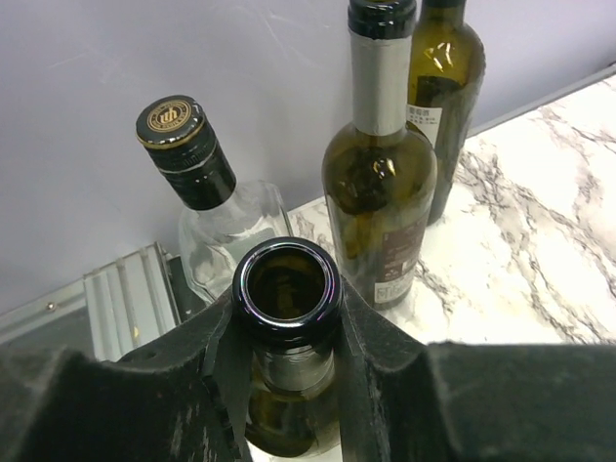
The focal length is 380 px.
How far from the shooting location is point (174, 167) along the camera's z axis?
0.518 feet

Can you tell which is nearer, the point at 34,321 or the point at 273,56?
the point at 273,56

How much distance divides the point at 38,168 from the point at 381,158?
29.3 centimetres

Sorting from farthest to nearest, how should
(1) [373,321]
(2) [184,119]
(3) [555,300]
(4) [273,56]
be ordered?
(3) [555,300] > (4) [273,56] > (2) [184,119] > (1) [373,321]

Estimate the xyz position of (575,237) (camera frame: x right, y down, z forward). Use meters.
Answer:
(0.281, 0.007, 0.395)

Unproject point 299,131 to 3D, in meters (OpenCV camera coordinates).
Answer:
(-0.009, -0.106, 0.411)

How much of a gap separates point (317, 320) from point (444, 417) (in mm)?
77

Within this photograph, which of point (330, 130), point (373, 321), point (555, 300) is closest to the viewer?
point (373, 321)

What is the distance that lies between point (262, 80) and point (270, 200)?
6.69 inches

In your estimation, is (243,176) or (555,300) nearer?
(555,300)

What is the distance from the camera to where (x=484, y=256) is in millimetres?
398

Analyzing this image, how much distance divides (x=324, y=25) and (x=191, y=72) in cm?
12.1

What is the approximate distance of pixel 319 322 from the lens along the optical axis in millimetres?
106

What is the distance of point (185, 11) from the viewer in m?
0.279

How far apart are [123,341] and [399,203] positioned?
337 mm

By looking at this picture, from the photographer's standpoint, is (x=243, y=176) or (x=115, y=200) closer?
(x=115, y=200)

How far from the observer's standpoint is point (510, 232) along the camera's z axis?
408 millimetres

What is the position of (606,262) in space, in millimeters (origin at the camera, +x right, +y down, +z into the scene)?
(300, 31, 376)

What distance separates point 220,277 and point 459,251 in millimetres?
286

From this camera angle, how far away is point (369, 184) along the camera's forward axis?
0.224 m

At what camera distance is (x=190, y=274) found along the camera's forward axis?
0.215 meters

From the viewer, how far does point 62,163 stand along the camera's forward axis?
1.088 ft

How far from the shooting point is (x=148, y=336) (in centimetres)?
40.7
